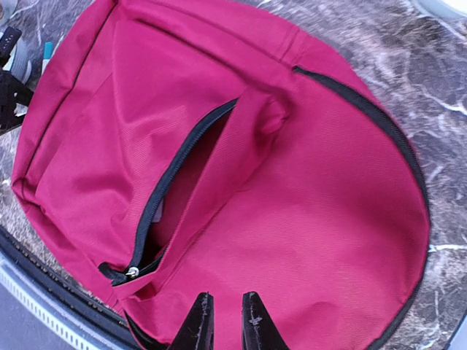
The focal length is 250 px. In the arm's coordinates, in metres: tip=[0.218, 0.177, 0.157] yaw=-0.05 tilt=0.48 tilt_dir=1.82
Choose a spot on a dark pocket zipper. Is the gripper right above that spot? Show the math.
Dark pocket zipper: at (135, 270)
Where the gripper would land: (248, 239)
Offset right in the image ≈ -0.092 m
Offset up in the image ≈ -0.026 m
Image right, in the arm's axes = (cos(yaw), sin(yaw)) = (cos(-0.05), sin(-0.05)) = (0.999, -0.050)
Image up, in the arm's axes = (-sin(yaw), cos(yaw)) = (0.050, 0.999)
Move = offset right * image right + offset up * image up = -0.092 * (0.999, -0.050) + (-0.026) * (0.050, 0.999) = (-0.093, -0.021) m
Target = tip + move = (0.218, 0.177) + (-0.093, -0.021) = (0.125, 0.156) m
Distance to move = sqrt((-0.093)^2 + (-0.021)^2) = 0.095 m
Lined up (within 0.02 m)? 0.095 >= 0.02, so no
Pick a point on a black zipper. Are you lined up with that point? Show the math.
Black zipper: at (357, 100)
Where the gripper would land: (248, 239)
Offset right in the image ≈ 0.086 m
Offset up in the image ≈ 0.108 m
Image right, in the arm's axes = (cos(yaw), sin(yaw)) = (cos(-0.05), sin(-0.05)) = (0.999, -0.050)
Image up, in the arm's axes = (-sin(yaw), cos(yaw)) = (0.050, 0.999)
Move = offset right * image right + offset up * image up = 0.086 * (0.999, -0.050) + 0.108 * (0.050, 0.999) = (0.091, 0.104) m
Target = tip + move = (0.218, 0.177) + (0.091, 0.104) = (0.309, 0.281) m
Distance to move = sqrt(0.091^2 + 0.104^2) = 0.138 m
Lined up (within 0.02 m)? 0.138 >= 0.02, so no
